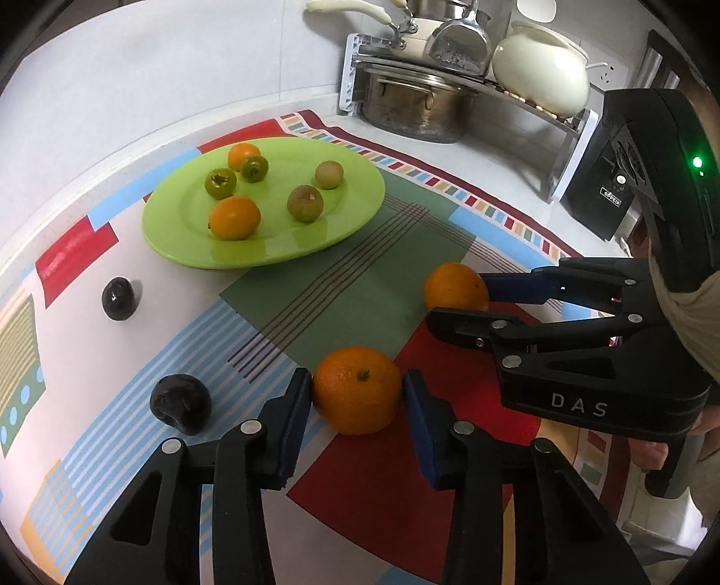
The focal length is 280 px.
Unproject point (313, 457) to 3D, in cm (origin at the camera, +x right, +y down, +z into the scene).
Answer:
(-2.0, 7.1, 11.4)

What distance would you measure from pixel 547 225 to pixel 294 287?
0.312 metres

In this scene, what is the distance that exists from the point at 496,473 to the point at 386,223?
0.202m

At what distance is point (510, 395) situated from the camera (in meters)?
0.077

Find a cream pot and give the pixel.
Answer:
(540, 72)

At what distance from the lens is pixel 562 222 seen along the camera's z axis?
29.7 centimetres

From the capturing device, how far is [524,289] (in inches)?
5.66

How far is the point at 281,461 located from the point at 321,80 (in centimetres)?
52.3

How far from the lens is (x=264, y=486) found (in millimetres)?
61

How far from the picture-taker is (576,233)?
28.8 cm

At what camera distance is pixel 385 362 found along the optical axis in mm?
111

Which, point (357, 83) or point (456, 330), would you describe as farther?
point (357, 83)

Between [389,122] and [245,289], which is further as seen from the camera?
[389,122]

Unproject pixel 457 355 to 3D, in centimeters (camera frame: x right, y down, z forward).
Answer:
(6.0, 3.0, 15.5)

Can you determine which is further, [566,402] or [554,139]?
[554,139]

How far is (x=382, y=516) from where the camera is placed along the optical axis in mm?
99

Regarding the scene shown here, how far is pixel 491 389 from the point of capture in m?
0.143

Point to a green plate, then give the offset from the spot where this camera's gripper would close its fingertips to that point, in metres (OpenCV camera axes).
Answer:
(351,212), offset (-0.004, -0.105, 0.070)

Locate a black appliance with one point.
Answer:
[603, 189]

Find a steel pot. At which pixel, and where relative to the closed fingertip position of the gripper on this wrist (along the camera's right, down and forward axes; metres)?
(414, 106), offset (0.088, -0.335, 0.203)

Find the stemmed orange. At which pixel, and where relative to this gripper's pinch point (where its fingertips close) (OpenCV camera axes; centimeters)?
(357, 389), offset (0.0, -0.3, -2.9)

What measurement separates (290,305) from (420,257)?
10.2 centimetres
